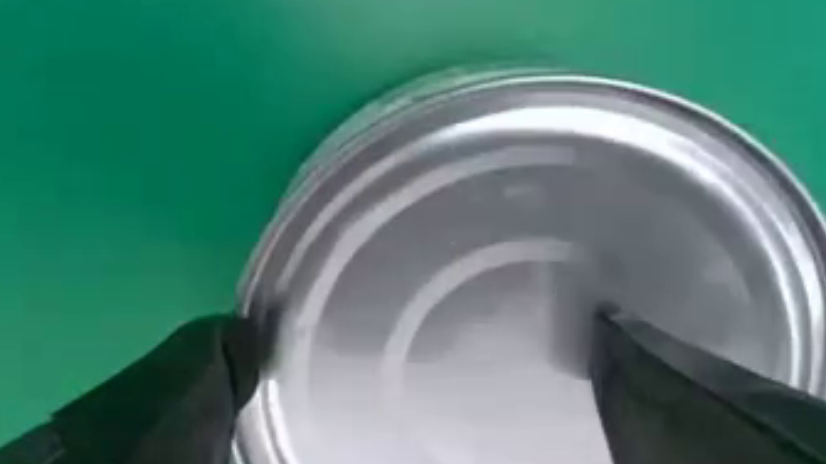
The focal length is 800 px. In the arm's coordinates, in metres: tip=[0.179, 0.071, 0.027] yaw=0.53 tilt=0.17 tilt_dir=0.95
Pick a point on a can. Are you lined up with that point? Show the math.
Can: pixel (551, 349)
Going straight down, the gripper lands at: (415, 329)
Gap right in the picture ≈ 0.021 m
Gap up in the picture ≈ -0.004 m
Picture right, in the arm's axes = (cos(yaw), sin(yaw)) = (cos(0.53), sin(0.53)) = (0.863, 0.506)
Picture up, in the arm's axes = (-sin(yaw), cos(yaw)) = (-0.506, 0.863)
Move = gap right × picture right + gap up × picture up = 0.021 × (0.863, 0.506) + (-0.004) × (-0.506, 0.863) = (0.020, 0.007) m
New position = tip + move = (0.179, 0.071) + (0.020, 0.007) = (0.199, 0.078) m
Length of the move = √(0.020² + 0.007²) = 0.021 m
Lined up (within 0.02 m)? 0.021 ≥ 0.02, so no
